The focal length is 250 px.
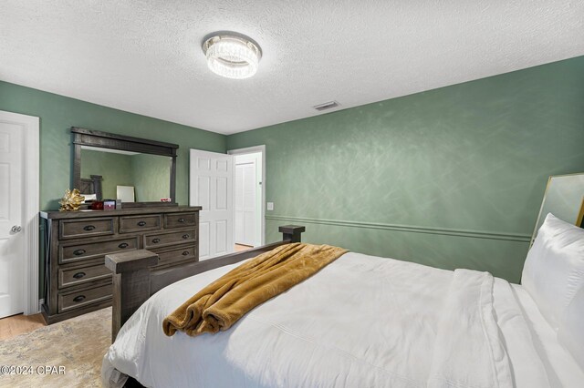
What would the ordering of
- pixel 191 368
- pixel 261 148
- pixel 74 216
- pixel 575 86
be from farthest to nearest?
pixel 261 148
pixel 74 216
pixel 575 86
pixel 191 368

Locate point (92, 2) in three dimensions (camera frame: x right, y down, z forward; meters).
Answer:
(-1.18, -1.14, 1.50)

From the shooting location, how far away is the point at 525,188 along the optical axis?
227cm

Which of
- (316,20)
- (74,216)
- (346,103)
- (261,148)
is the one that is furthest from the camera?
(261,148)

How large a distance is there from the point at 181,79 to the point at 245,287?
2.20 m

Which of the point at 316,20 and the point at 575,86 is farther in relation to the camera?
the point at 575,86

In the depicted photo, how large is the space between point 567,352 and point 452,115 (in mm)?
2328

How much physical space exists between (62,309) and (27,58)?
2.32 metres

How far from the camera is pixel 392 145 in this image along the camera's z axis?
9.84 feet

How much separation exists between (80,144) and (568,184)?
4809mm

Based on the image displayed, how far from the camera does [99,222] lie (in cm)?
276

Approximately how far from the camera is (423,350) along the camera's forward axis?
880mm

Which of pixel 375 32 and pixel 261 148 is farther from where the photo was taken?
pixel 261 148

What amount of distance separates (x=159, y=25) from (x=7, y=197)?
98.3 inches

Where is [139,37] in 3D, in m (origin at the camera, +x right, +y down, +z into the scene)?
(-1.11, -1.13, 1.83)

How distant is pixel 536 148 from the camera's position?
2.23 metres

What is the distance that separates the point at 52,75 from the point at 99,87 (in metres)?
0.37

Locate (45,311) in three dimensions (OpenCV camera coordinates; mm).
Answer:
(-2552, 1212, 2609)

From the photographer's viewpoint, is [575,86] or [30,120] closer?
[575,86]

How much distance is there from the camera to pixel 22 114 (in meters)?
2.63

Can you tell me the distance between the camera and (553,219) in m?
1.48

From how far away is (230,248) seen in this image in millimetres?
4602

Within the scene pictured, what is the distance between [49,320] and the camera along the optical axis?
245cm
